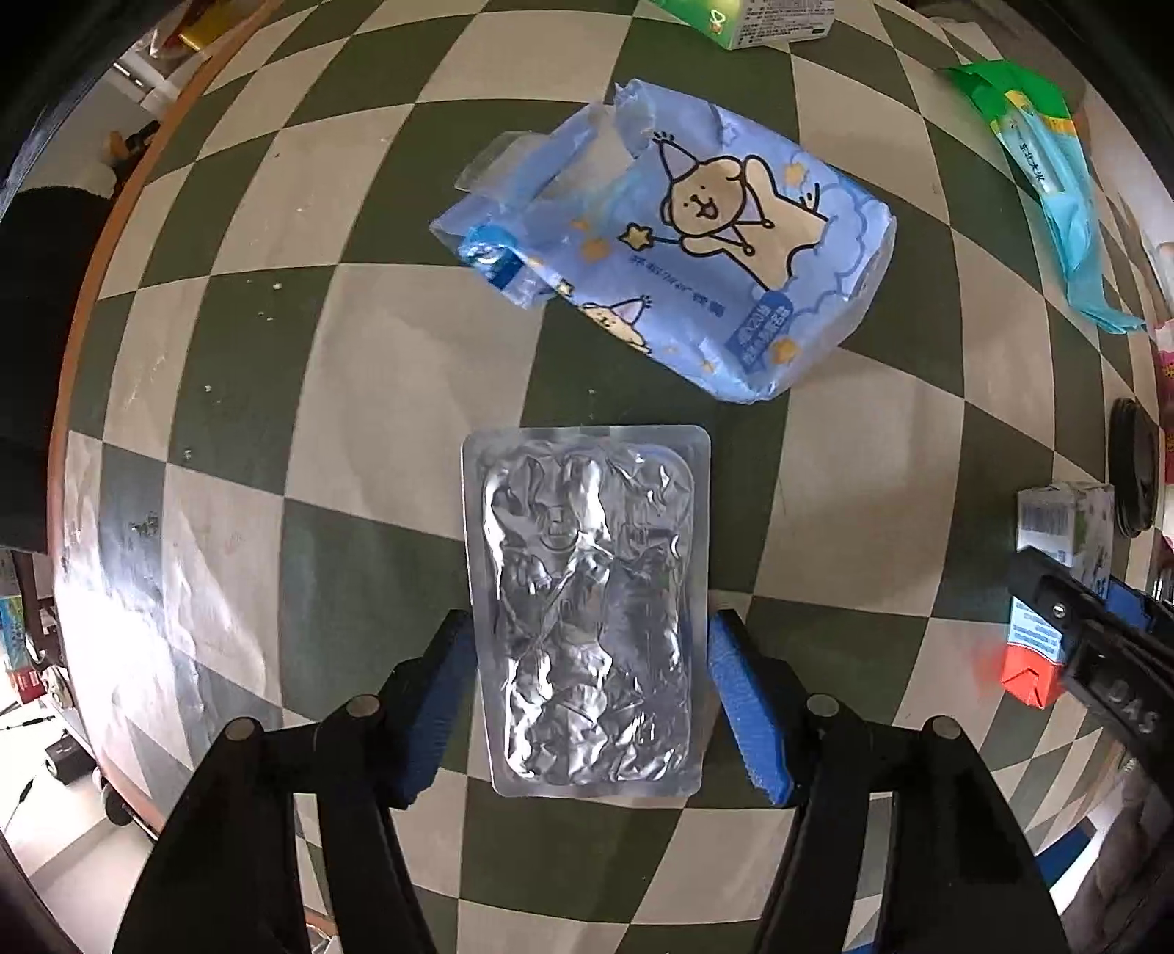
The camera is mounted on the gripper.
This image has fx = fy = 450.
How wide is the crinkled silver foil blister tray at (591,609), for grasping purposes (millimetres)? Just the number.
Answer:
62
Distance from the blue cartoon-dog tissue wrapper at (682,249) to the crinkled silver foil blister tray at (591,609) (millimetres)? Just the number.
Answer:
92
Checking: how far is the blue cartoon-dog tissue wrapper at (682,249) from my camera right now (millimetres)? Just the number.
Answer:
93
